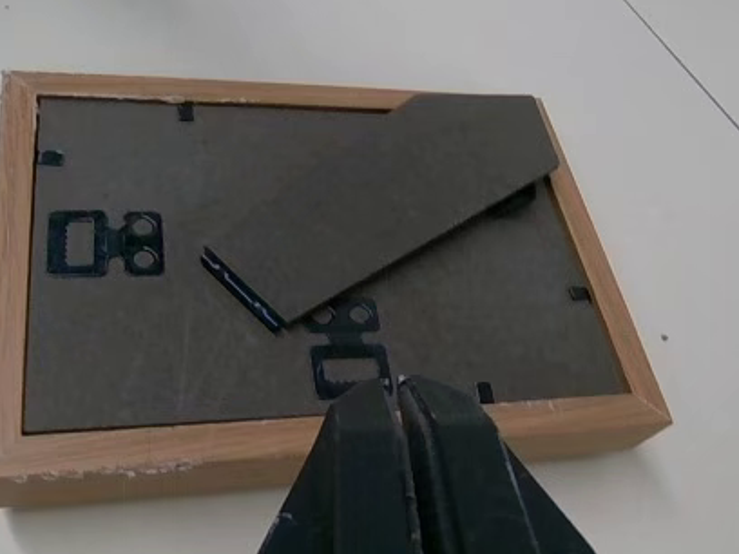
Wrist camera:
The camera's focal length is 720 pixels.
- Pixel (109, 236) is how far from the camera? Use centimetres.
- 17.6cm
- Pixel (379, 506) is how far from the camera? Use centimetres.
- 6.6cm
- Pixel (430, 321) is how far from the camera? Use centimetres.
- 18.7cm
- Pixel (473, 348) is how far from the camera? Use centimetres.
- 18.7cm
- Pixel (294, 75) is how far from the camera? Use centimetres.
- 25.6cm
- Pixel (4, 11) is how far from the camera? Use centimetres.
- 24.1cm
